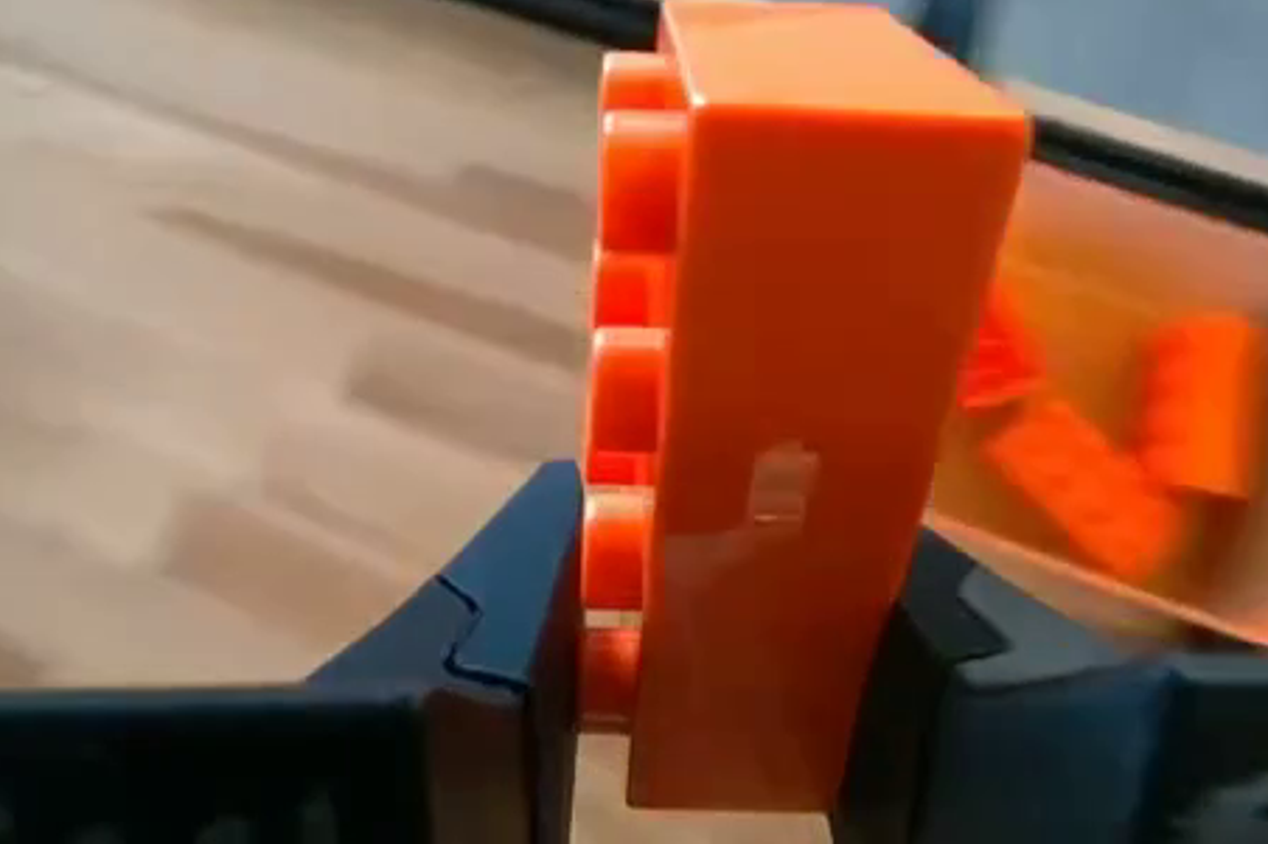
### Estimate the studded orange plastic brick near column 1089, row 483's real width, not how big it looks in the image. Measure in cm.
~3.5 centimeters

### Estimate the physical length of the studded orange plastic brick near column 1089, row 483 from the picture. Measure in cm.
~7.0 centimeters

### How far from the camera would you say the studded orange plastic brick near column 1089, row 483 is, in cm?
~32.8 centimeters

